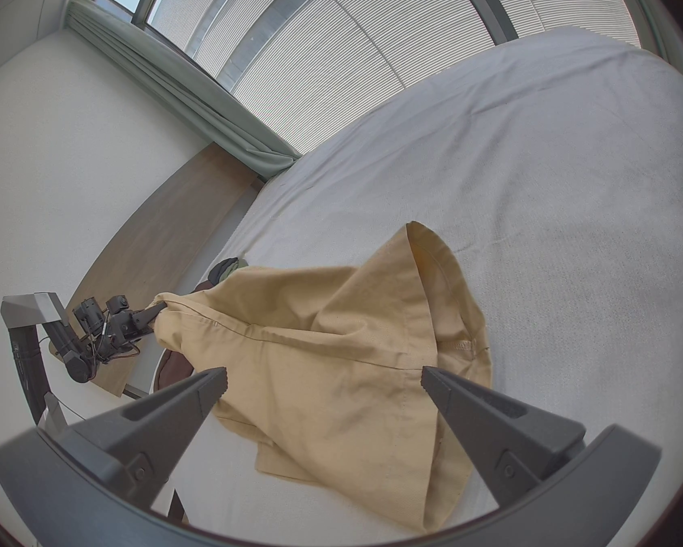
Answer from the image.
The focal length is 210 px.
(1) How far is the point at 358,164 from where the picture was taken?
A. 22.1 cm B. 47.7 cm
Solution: B
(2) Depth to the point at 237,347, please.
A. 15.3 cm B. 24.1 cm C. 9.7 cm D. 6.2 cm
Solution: B
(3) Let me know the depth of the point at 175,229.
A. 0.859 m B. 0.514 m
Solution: A
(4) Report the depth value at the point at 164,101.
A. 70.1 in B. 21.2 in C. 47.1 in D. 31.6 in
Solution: D
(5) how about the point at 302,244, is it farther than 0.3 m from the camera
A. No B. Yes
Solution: B
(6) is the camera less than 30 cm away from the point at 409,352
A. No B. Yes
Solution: B
